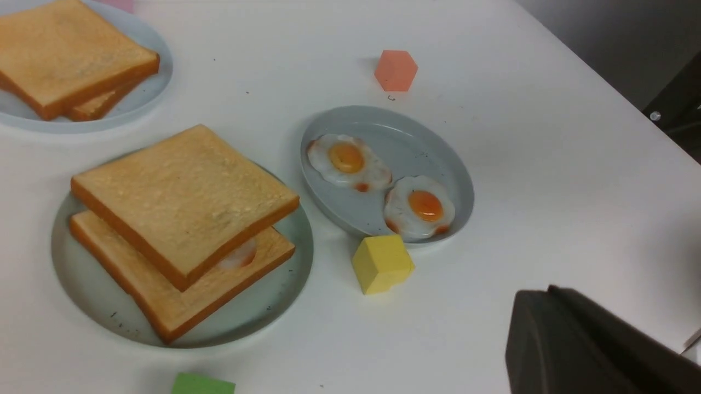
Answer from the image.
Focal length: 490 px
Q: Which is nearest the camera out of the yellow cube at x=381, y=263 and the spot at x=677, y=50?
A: the yellow cube at x=381, y=263
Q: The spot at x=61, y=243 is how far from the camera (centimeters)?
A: 34.1 cm
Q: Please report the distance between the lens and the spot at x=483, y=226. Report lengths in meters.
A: 0.517 m
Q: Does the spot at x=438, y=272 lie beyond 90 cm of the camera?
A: no
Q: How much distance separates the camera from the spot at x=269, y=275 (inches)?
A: 15.3 in
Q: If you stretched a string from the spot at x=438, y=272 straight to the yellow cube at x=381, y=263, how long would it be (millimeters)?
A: 85 mm
